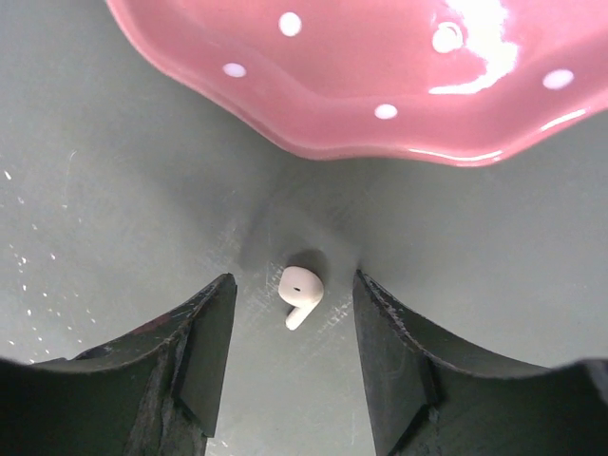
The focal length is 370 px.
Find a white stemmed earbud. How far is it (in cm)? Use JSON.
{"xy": [300, 287], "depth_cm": 14.5}
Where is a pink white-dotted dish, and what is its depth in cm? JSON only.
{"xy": [461, 83], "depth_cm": 10.5}
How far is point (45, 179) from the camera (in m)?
0.16
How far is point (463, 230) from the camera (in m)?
0.13
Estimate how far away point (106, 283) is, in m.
0.17
